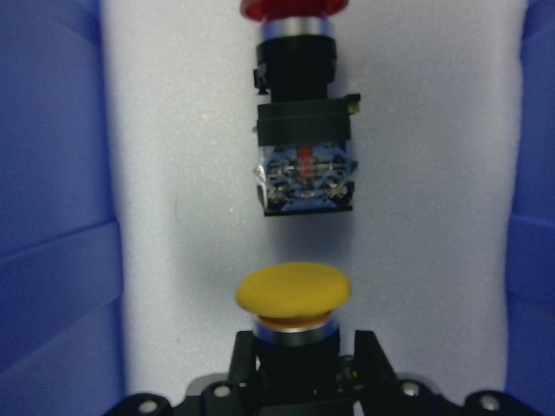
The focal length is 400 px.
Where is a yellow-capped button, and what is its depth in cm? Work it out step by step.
Location: (290, 289)
Edges: (236, 294), (350, 286)
Size in the image = sqrt((350 - 236)^2 + (294 - 286)^2) = 114 px
Physical size: about 4.1 cm
Depth = focal length * physical size / size in the image = 400 * 4.1 / 114 = 14.4 cm
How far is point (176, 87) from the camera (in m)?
0.169
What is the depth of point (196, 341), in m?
0.182
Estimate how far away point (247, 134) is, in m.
0.172
